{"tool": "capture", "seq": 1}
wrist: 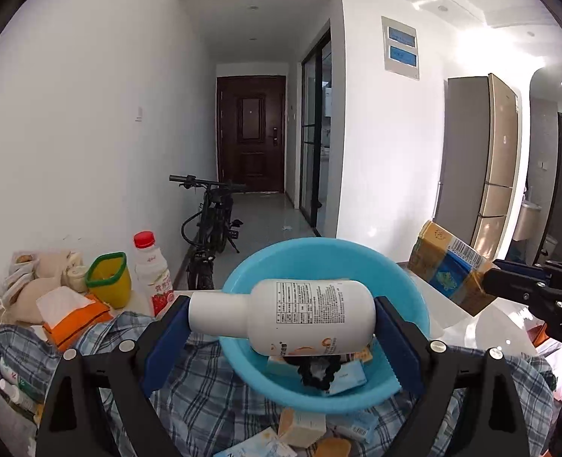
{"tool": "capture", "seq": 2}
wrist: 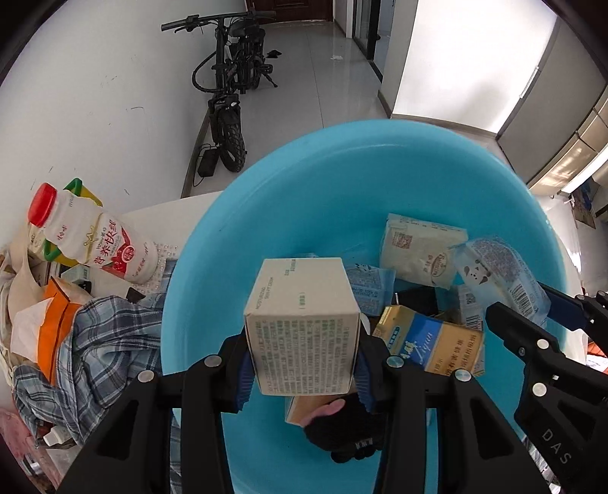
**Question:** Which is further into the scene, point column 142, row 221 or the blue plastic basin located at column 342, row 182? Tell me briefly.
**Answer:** I'd go with point column 142, row 221.

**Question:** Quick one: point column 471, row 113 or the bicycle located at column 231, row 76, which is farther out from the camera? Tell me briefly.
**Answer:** Point column 471, row 113.

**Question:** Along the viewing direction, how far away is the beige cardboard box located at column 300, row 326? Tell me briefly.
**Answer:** It's roughly 3.2 inches from the lens.

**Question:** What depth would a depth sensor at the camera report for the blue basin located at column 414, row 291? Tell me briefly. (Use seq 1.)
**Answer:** 12.3 inches from the camera.

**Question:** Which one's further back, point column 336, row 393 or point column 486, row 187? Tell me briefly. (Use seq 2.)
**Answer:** Probably point column 486, row 187.

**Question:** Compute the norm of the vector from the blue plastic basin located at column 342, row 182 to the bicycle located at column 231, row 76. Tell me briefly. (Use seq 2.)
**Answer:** approx 47.1 inches

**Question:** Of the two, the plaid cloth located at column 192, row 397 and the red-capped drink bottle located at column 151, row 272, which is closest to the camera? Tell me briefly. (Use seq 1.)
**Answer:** I'd say the plaid cloth.

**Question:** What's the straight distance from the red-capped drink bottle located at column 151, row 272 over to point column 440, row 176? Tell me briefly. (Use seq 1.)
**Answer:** Roughly 82.3 inches.

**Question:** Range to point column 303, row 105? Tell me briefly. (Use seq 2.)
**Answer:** Point column 303, row 105 sits about 53.8 inches away.

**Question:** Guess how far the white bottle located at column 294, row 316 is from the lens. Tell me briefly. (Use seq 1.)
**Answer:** I'd estimate 3.7 inches.

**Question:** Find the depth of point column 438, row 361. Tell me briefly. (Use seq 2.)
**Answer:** Depth: 5.2 inches.

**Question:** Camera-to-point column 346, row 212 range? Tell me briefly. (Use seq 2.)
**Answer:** I'd estimate 6.7 inches.

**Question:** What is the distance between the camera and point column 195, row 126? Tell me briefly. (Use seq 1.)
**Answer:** It's 91.4 inches away.

